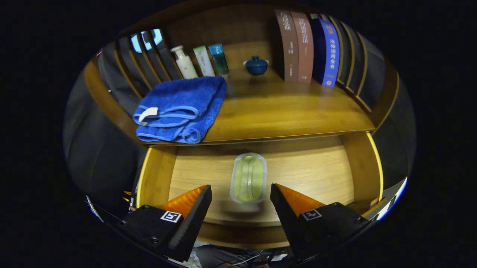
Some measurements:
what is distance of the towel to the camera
Approximately 0.180 metres.

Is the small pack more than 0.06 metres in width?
Yes.

